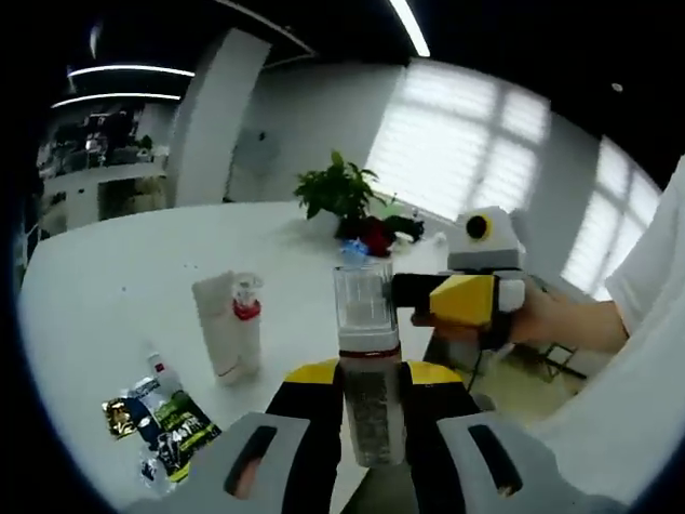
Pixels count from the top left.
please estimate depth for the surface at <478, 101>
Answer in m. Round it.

1.6m

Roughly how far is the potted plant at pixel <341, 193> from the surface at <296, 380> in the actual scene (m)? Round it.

0.9m

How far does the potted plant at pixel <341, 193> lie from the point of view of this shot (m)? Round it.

1.0m

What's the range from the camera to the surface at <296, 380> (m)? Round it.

0.1m

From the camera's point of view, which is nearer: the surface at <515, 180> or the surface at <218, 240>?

the surface at <218, 240>

